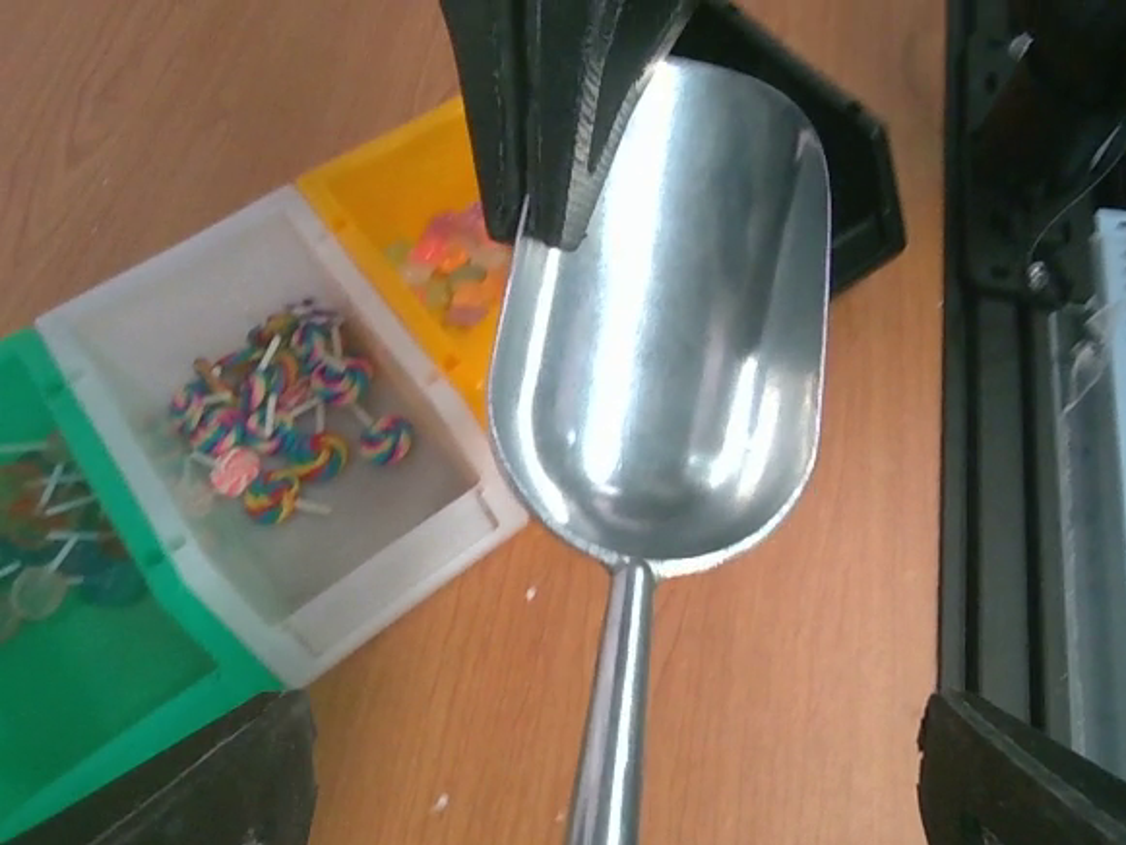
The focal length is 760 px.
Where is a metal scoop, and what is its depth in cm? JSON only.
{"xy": [656, 369], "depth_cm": 15.6}
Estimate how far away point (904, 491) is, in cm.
37.4
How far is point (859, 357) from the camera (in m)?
0.402
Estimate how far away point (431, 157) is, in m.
0.369
